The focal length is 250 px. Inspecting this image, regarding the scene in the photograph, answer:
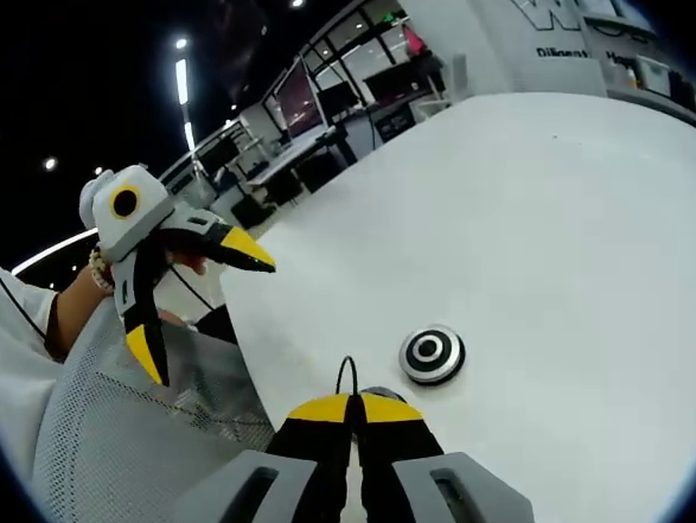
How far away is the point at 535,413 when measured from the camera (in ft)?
0.314

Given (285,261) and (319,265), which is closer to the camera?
(319,265)

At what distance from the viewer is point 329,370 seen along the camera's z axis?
19.9 cm

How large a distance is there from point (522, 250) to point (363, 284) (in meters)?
0.160

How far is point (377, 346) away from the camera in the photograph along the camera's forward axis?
19.4 centimetres

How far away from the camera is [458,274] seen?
0.205 metres

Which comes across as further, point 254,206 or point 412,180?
point 254,206

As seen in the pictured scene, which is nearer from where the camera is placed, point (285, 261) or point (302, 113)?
point (285, 261)

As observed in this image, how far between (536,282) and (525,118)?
0.452 meters

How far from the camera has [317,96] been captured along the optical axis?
0.538m

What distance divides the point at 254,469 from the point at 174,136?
4409 millimetres

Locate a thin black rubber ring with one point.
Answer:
[349,375]

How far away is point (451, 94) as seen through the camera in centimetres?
135.5

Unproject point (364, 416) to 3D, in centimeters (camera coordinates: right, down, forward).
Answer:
(0.6, 5.7, 8.0)

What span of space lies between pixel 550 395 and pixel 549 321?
0.175 ft

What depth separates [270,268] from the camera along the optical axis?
0.171 m

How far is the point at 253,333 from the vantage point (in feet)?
0.952

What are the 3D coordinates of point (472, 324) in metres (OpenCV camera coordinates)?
(0.091, 0.046, 0.165)
